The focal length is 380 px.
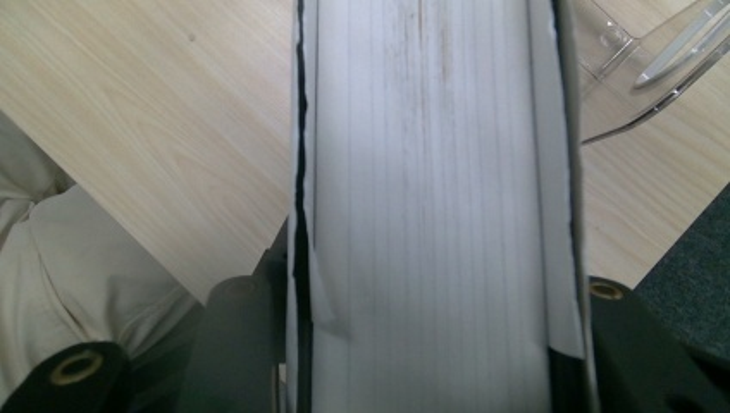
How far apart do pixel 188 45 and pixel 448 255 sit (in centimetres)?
32.1

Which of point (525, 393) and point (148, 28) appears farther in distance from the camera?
point (148, 28)

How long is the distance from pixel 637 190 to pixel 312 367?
0.317m

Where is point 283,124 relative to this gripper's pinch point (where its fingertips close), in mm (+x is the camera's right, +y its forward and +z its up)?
(-74, 188, 72)

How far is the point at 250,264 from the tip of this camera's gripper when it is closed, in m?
0.212

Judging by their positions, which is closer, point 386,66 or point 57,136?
point 386,66

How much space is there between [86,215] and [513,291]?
0.431 m

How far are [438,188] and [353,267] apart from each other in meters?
0.021

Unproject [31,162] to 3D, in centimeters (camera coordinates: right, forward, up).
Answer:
(-36.3, 40.6, 4.7)

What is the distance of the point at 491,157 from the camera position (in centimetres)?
6.8

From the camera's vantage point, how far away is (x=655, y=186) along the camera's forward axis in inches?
11.39

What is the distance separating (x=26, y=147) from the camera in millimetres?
396

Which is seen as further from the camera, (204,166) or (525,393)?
(204,166)

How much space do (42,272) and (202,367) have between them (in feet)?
1.363

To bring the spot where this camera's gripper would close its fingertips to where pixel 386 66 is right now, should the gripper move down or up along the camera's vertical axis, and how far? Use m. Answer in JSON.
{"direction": "up", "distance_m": 0.033}

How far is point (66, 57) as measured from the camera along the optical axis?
311mm

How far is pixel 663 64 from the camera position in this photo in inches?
7.28

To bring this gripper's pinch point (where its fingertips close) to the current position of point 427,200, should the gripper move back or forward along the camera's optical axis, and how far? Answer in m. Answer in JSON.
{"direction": "back", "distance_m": 0.044}

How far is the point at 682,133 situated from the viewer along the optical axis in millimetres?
291

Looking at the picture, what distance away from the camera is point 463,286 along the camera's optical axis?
0.067m

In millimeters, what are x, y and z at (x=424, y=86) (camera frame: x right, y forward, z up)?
(11, 70, 22)

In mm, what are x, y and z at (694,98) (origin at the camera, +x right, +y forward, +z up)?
(259, 292, 84)

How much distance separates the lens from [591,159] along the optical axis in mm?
293

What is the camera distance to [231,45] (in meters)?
0.306

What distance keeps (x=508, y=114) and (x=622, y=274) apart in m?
0.287
